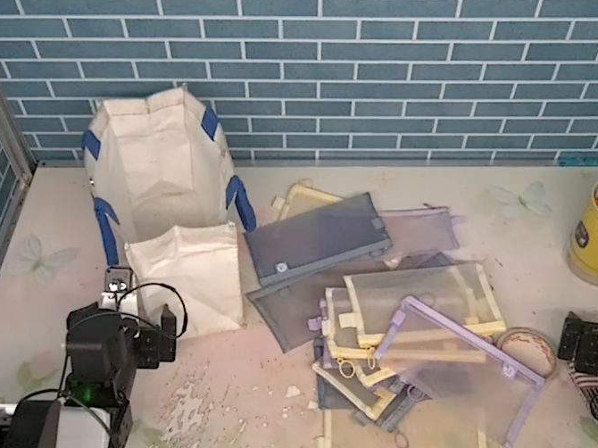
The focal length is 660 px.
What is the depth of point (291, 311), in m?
1.022
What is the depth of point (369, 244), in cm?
107.6
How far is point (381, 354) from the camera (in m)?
0.903
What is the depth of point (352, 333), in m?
0.936
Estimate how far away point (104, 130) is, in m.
0.993
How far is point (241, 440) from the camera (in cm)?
90.0
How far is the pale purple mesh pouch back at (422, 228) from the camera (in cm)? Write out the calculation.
Edges: (384, 232), (461, 225)
True size ≈ 13.2 cm
Size in pixels = √((461 − 384)² + (232 − 225)²) = 77 px
Depth = focal length × true size ÷ size in pixels = 660 × 13.2 ÷ 77 = 113.1 cm
